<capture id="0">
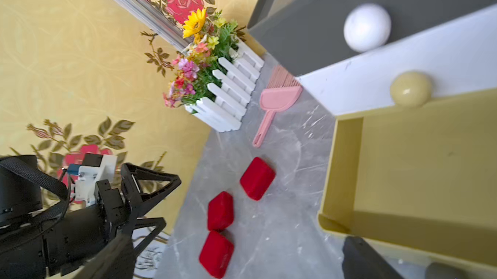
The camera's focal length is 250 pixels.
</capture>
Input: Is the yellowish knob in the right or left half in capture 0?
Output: right
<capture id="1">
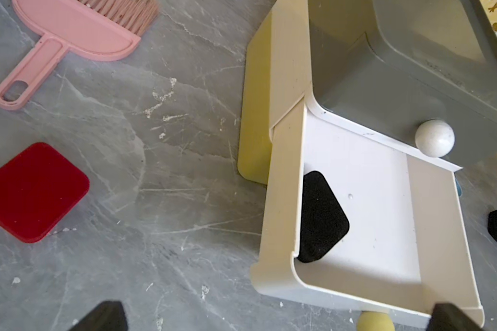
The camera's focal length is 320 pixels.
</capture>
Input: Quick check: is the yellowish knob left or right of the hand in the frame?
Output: right
